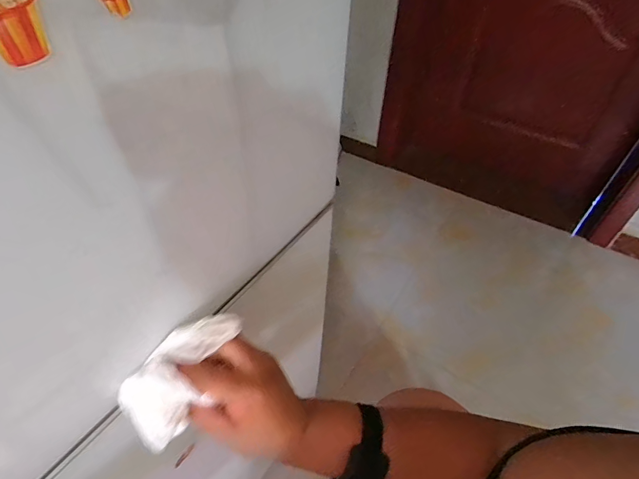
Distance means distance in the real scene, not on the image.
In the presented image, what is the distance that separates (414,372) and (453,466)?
0.778 m

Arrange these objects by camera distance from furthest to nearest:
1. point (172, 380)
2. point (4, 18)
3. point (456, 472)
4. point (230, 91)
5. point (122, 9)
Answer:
point (456, 472) > point (172, 380) > point (230, 91) > point (122, 9) > point (4, 18)

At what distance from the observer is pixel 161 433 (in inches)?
12.07

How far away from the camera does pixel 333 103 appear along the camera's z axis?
0.399 metres

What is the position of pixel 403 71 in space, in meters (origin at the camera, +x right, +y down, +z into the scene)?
(0.295, -0.591, 1.375)

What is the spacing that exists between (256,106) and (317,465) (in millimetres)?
324

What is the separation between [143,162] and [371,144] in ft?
5.039

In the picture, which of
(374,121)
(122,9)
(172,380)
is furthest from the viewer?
(374,121)

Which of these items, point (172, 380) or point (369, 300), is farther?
point (369, 300)

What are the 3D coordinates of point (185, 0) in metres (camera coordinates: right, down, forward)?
(-0.073, -0.131, 0.211)

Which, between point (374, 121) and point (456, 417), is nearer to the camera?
point (456, 417)

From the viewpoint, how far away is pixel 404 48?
1.326 metres

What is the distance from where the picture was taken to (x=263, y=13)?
0.259 m

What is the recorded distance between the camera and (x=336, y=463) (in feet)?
1.201

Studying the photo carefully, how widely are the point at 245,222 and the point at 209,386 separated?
14.4cm

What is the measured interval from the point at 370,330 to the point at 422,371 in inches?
7.37

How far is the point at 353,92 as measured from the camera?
5.187ft

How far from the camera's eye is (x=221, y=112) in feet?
0.874

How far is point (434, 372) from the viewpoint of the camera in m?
1.154

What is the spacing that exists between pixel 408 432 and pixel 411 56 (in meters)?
1.225

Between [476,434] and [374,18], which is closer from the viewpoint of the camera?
[476,434]

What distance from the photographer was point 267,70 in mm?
288

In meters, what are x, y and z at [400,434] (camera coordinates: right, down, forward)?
(0.085, 0.206, 0.413)
